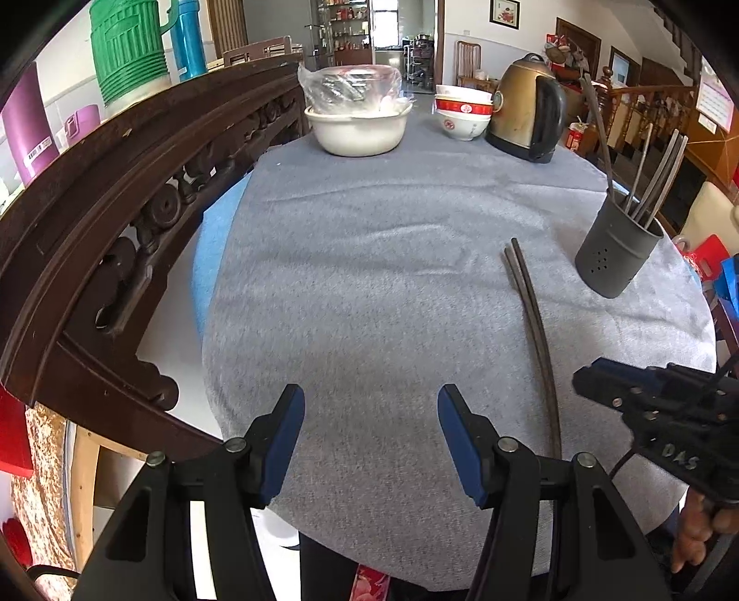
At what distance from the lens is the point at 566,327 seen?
219 millimetres

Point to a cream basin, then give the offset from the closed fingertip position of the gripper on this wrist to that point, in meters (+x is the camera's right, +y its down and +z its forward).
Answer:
(358,129), offset (-0.016, -0.322, 0.235)

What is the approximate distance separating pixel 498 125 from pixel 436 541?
63.7 cm

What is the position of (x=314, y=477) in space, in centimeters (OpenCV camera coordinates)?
(-3.5, 10.2, 15.8)

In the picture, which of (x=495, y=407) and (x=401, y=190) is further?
(x=401, y=190)

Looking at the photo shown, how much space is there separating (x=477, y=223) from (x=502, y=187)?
0.396ft

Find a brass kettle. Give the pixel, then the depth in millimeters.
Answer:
(526, 111), 363 millimeters

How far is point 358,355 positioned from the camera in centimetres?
21.3

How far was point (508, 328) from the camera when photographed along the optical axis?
22.1cm

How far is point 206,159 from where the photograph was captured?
328mm

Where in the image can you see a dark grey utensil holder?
(614, 259)

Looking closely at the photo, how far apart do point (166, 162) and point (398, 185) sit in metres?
0.312

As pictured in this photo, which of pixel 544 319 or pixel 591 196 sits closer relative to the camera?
pixel 544 319

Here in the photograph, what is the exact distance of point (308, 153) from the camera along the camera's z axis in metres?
0.440

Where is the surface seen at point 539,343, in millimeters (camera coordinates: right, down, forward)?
(145, 22, 209)

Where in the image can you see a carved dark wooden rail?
(115, 208)

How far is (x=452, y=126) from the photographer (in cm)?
44.8

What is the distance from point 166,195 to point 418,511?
16.44 inches

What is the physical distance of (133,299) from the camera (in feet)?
0.776

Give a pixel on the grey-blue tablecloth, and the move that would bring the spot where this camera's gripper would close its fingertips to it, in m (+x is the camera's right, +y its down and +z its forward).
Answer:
(369, 277), offset (0.001, -0.071, 0.125)

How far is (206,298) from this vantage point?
0.256 meters

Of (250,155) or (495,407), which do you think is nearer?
(495,407)
